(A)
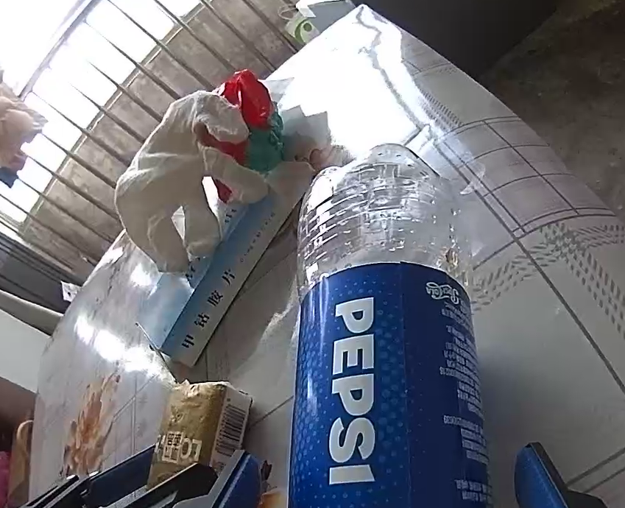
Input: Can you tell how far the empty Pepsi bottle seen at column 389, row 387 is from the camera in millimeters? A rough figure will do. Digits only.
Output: 95
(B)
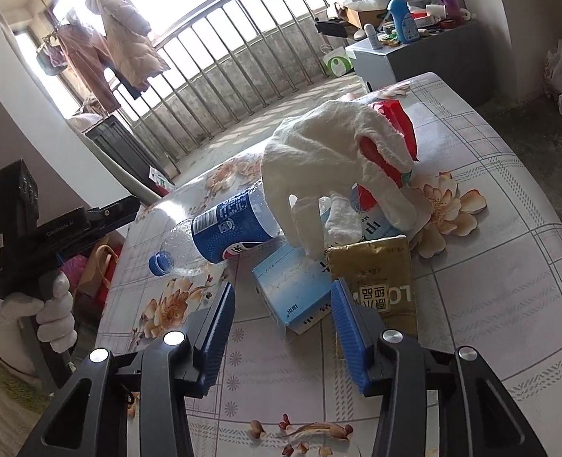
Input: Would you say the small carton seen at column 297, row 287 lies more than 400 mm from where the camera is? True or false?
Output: false
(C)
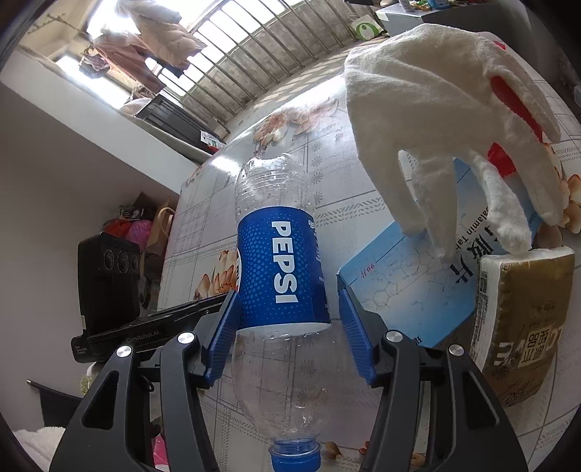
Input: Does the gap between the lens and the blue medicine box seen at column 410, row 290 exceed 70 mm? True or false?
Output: true
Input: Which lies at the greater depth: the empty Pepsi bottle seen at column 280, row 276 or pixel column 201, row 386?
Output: empty Pepsi bottle seen at column 280, row 276
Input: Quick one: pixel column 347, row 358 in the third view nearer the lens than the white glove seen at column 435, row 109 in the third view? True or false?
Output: false
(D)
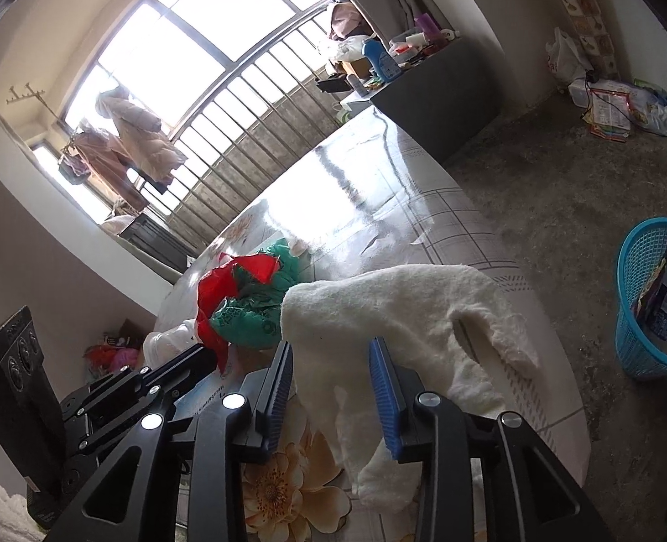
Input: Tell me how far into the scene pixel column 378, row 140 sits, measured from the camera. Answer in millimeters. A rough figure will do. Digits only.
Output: 356
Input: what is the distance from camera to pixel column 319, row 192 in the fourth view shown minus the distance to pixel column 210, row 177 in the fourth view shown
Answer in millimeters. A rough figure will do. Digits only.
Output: -1882
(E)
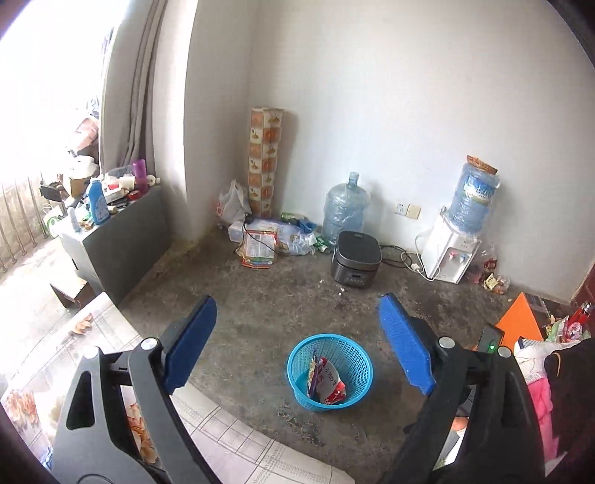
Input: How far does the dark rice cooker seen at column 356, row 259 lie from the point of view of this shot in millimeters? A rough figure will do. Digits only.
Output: 1061
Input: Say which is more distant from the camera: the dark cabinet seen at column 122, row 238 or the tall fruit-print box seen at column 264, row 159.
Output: tall fruit-print box
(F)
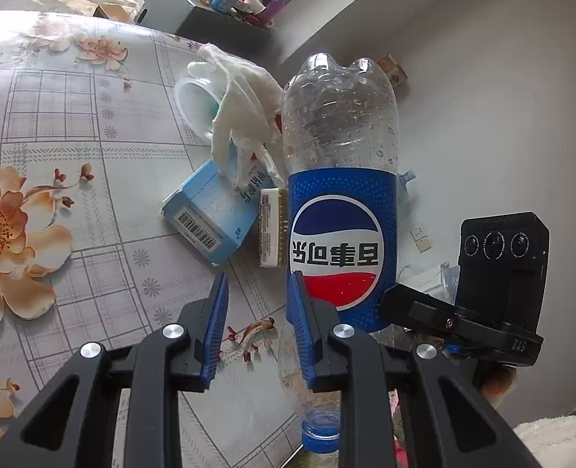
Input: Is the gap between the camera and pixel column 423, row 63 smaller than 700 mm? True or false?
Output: false
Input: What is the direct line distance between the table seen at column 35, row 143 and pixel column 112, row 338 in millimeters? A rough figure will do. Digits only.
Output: 168
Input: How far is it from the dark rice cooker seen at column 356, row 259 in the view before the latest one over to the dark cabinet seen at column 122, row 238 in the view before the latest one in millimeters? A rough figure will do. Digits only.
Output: 1109
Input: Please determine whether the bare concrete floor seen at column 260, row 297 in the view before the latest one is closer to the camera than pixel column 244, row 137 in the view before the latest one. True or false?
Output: true
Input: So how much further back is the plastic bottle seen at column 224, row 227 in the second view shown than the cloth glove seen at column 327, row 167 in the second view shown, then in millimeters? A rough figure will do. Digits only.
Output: 54
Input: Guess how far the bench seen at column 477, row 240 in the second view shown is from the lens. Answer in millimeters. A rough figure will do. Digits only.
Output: 172
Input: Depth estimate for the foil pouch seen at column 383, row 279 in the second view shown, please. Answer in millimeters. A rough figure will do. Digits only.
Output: 151
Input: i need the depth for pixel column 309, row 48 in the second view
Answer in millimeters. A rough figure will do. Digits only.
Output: 1824
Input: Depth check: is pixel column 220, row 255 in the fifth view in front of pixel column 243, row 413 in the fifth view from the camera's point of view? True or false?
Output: false
